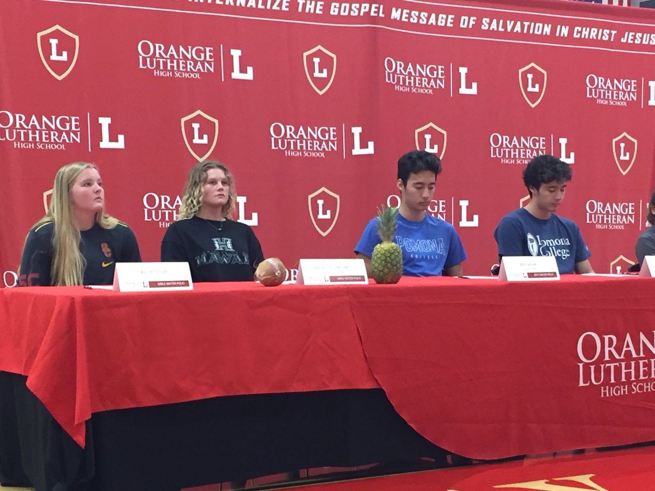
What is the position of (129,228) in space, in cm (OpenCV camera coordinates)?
(-79, -7, 323)

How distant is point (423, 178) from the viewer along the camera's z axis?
3219mm

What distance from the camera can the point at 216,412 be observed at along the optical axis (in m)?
2.28

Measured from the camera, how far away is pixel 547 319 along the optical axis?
8.80 ft

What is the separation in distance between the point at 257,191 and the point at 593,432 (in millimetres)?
2264

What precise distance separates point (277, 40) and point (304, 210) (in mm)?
946

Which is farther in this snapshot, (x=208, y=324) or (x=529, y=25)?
(x=529, y=25)

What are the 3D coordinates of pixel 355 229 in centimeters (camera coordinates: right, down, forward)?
(16, -9, 455)

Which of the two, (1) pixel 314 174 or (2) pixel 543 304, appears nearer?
(2) pixel 543 304

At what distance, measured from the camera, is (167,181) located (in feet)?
13.8

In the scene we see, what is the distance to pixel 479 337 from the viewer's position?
2.57 m

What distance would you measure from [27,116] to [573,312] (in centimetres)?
272

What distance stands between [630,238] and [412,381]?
3.28m

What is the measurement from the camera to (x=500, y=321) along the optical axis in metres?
2.60

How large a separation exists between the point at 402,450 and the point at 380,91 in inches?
102

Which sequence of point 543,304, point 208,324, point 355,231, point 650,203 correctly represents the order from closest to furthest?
point 208,324
point 543,304
point 650,203
point 355,231

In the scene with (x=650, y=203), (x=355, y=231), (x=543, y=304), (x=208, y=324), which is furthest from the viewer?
(x=355, y=231)

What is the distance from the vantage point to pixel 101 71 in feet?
13.4

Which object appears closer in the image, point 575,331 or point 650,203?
point 575,331

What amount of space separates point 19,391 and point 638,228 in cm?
411

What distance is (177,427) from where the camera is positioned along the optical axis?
87.8 inches

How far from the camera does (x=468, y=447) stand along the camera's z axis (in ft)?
8.39

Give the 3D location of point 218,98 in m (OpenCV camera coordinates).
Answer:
(-0.58, -0.79, 4.31)
